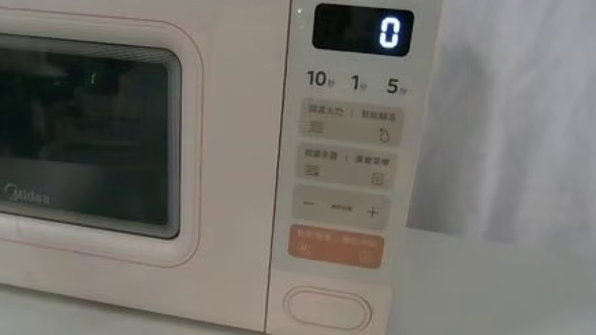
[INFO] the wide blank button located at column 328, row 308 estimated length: 5.9 cm
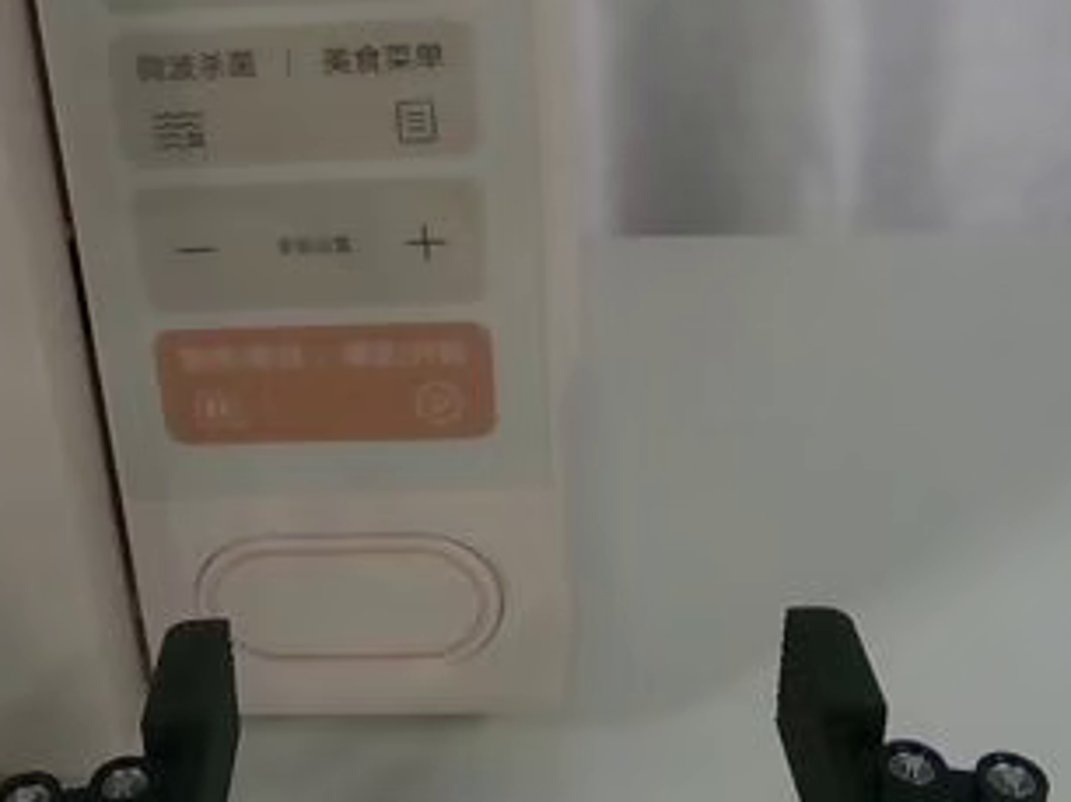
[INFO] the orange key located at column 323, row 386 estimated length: 5.9 cm
